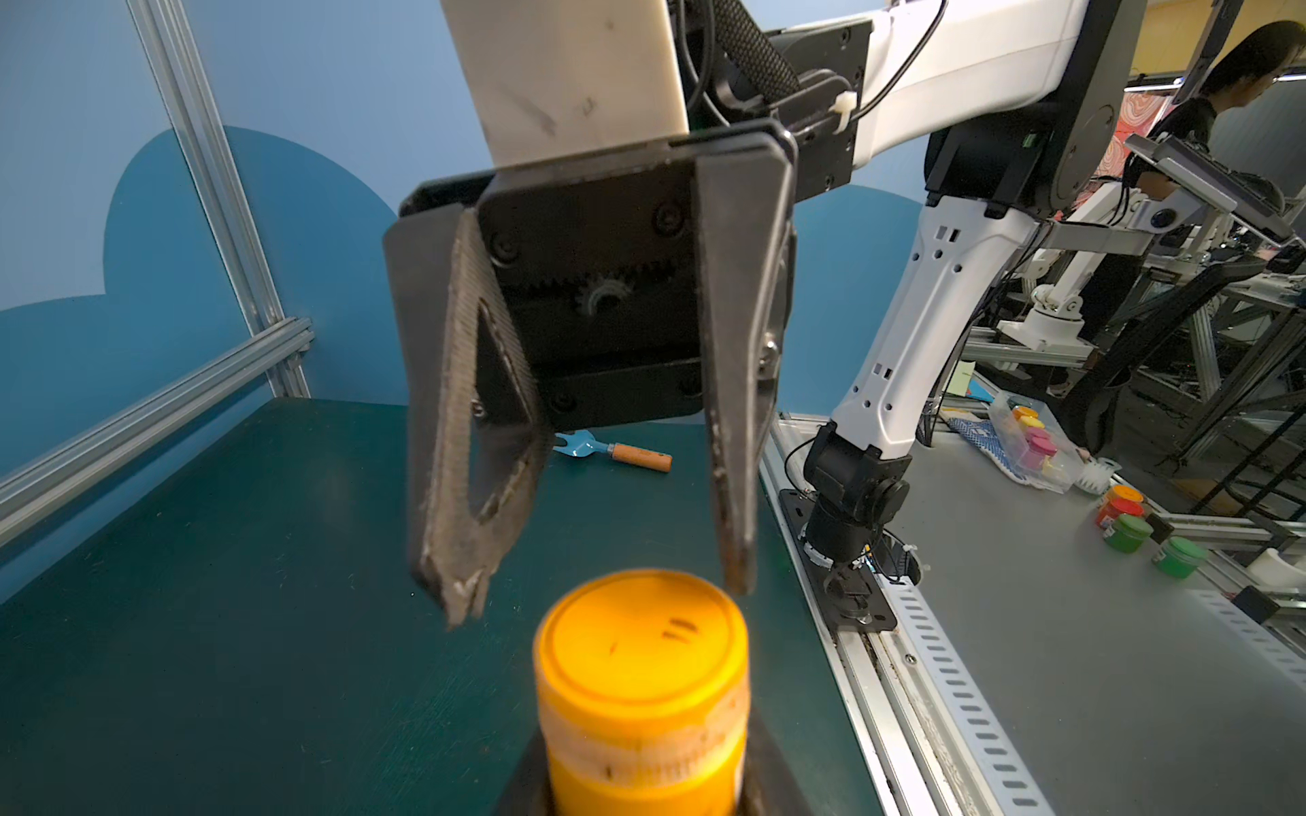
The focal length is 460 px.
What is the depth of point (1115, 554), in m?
0.576
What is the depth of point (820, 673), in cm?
40.4
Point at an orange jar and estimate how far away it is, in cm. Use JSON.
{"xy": [640, 692], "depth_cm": 5.9}
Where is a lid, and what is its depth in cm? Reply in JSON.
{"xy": [637, 636], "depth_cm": 6.6}
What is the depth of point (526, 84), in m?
0.104
